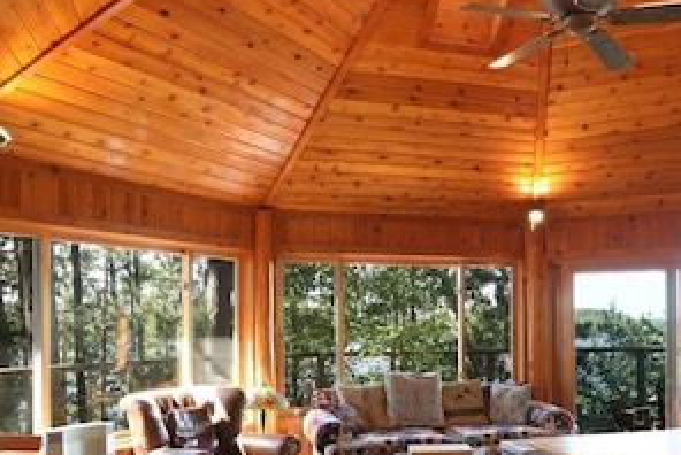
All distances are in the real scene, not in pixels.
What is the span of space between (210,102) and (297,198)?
1558 mm

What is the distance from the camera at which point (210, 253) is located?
6.32 m

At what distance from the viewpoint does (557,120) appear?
5.94 m

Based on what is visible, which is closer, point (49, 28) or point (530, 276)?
point (49, 28)

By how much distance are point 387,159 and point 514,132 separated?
3.65 feet

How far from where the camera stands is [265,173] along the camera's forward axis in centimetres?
627

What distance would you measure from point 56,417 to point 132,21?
8.73 feet

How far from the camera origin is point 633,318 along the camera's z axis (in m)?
6.41

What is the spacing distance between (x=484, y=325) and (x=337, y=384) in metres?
1.61

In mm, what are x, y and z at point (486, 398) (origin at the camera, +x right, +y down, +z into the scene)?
(1317, 1539, 6142)

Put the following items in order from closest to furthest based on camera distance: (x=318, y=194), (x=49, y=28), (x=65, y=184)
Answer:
1. (x=49, y=28)
2. (x=65, y=184)
3. (x=318, y=194)

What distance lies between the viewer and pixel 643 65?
17.4 ft

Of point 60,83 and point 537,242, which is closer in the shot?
point 60,83

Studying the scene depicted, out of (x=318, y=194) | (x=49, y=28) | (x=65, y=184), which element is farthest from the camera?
(x=318, y=194)

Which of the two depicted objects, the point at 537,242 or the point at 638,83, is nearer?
the point at 638,83

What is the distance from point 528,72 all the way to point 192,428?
12.1 ft

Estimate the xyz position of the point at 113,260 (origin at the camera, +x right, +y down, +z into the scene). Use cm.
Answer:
(-167, 28, 567)

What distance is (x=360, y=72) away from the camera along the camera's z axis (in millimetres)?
5557

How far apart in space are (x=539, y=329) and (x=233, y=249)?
9.56ft

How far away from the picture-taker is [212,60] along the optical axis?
4.91m

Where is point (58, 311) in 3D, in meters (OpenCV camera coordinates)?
(-1.92, 0.61, 5.24)

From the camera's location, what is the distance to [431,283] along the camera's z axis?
689cm

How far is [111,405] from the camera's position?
214 inches
